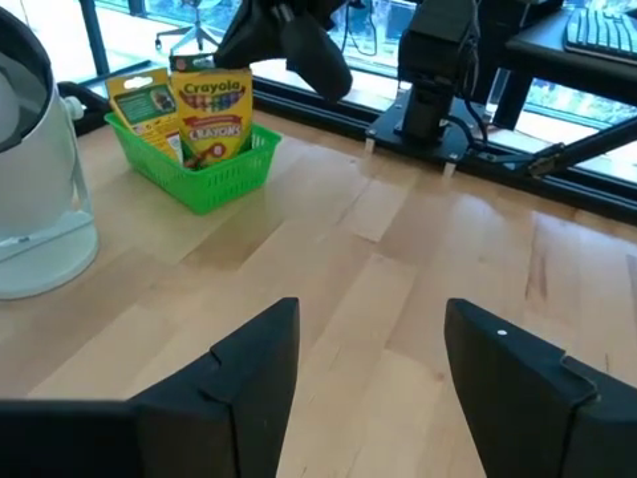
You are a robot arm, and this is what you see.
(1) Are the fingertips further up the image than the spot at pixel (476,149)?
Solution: no
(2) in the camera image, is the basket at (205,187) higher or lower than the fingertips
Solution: higher
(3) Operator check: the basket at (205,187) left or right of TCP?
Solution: left
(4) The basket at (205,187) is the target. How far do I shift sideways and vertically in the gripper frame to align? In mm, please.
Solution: left 128 and down 32
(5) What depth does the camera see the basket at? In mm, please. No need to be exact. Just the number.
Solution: 397
